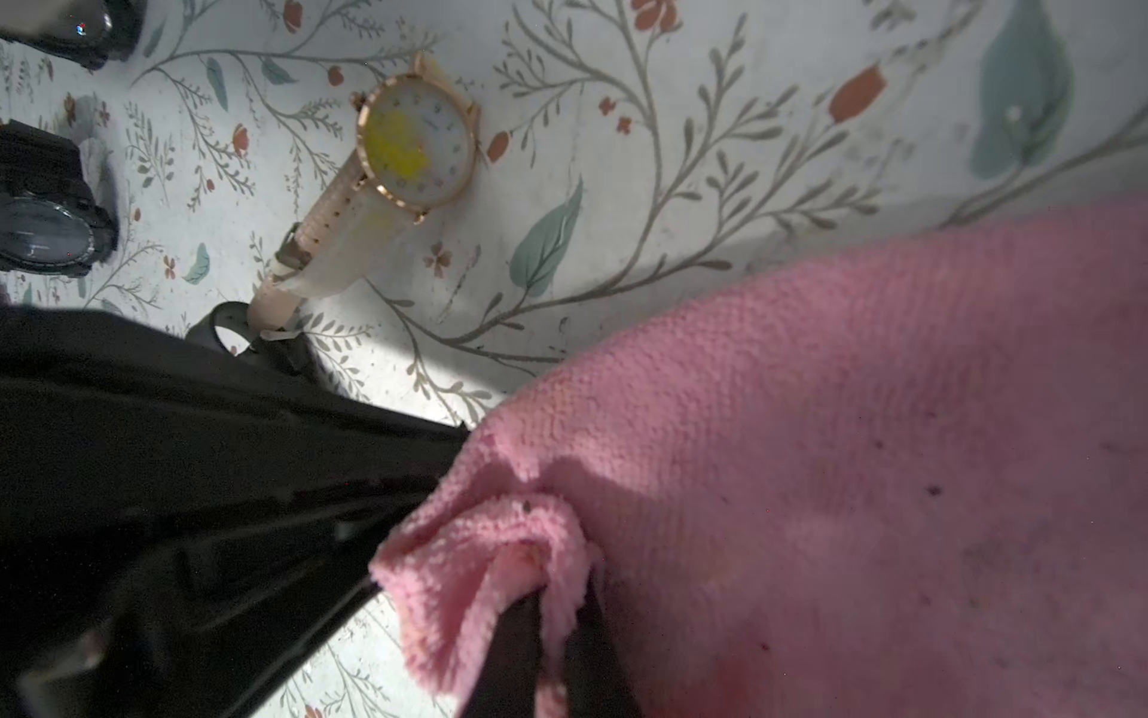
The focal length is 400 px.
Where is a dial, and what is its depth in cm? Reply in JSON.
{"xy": [416, 145], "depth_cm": 11.1}
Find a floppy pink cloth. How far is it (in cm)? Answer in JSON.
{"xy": [843, 462], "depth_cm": 7.8}
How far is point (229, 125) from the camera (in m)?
0.172
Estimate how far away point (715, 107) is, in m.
0.092
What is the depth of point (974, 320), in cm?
6.9
